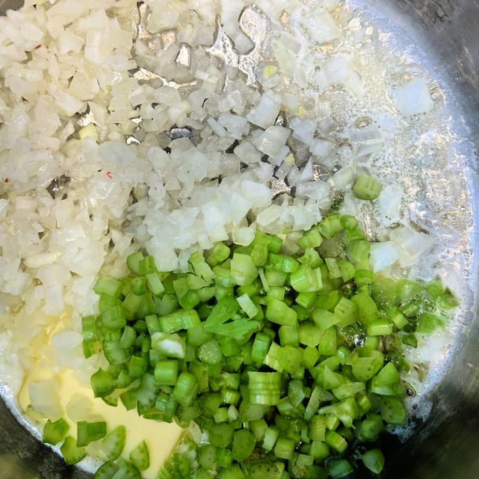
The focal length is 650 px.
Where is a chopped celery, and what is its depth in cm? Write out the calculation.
Pixel: (255, 359)
Endpoints: (44, 431), (453, 298)
Apparent span = √((453 − 44)² + (431 − 298)²) = 430 px
True span ≈ 13.3 cm
Distance = focal length × true span / apparent span = 650 × 13.3 / 430 = 20.1 cm
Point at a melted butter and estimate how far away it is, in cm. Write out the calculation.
Pixel: (99, 410)
Endpoints: (26, 375), (169, 453)
Apparent span = √((169 − 26)² + (453 − 375)²) = 163 px
True span ≈ 5.2 cm
Distance = focal length × true span / apparent span = 650 × 5.2 / 163 = 20.7 cm
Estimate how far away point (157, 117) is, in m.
0.218
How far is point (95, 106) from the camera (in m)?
0.221
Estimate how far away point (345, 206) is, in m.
0.222
